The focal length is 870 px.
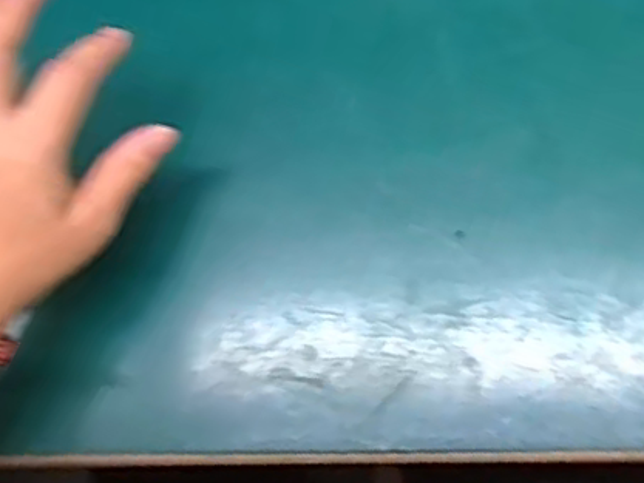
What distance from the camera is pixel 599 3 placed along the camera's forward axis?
1.564ft

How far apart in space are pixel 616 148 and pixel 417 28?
13.4 centimetres

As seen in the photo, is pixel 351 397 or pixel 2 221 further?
pixel 351 397

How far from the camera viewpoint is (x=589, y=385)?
440 millimetres

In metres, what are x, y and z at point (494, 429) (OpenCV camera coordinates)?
(0.088, 0.093, 0.440)

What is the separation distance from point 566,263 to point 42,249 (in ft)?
0.840

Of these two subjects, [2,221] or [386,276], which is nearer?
[2,221]

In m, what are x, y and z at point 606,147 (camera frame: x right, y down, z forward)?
(0.158, -0.051, 0.462)

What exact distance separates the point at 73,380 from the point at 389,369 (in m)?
0.168

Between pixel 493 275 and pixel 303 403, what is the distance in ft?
0.384

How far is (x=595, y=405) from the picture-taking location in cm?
43.8

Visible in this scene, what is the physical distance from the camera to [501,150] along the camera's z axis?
0.469m

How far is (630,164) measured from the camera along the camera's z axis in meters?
0.458

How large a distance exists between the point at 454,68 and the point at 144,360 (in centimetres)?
23.1

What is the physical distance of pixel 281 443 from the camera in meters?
0.461

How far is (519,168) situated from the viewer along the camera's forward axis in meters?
0.466

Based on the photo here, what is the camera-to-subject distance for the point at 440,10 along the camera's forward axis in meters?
0.497

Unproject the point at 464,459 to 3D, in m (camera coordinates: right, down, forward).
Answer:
(0.073, 0.106, 0.441)

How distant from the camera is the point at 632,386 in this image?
1.431ft

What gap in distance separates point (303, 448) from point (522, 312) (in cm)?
13.0
